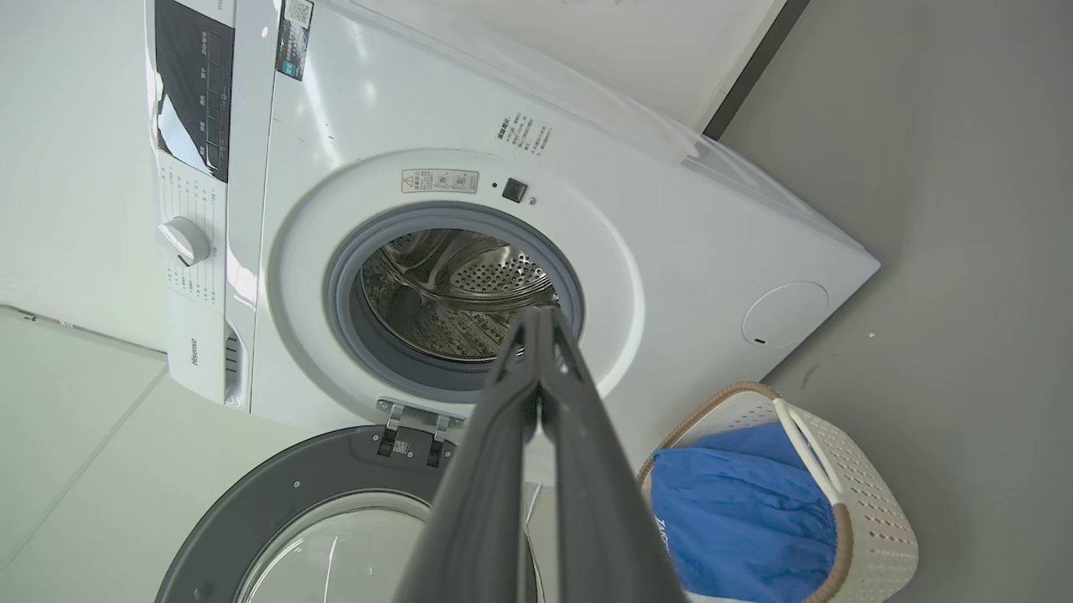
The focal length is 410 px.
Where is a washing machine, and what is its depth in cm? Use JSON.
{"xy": [419, 187], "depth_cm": 44.6}
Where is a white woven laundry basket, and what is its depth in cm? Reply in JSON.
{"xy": [873, 568], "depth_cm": 34.5}
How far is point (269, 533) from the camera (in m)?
0.513
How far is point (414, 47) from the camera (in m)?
0.349
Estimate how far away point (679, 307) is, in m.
0.526
